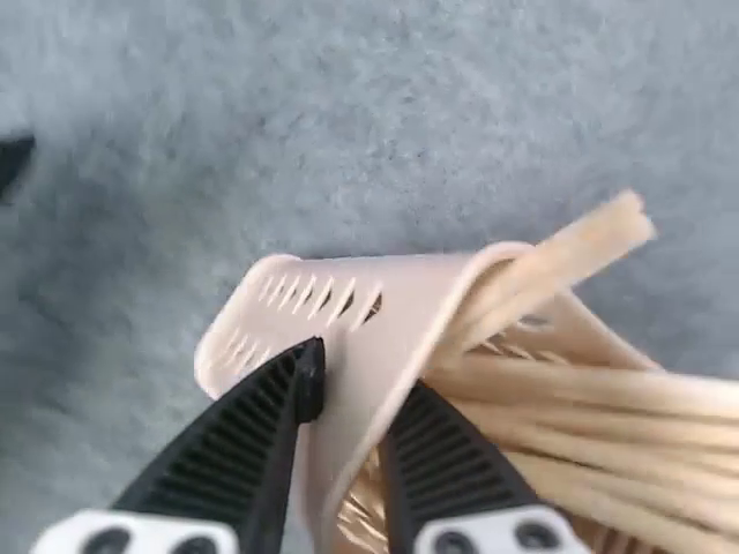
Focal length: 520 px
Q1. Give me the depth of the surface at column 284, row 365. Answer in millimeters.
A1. It's about 121 mm away.

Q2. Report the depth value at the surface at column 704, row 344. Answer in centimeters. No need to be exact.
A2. The camera is 32 cm from the surface at column 704, row 344.

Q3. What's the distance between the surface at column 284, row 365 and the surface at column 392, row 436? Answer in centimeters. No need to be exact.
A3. About 3 cm apart.

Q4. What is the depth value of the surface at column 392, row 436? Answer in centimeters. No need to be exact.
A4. Its depth is about 10 cm.

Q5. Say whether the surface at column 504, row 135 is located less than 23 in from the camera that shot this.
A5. yep

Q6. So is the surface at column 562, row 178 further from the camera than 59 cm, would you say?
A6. nope

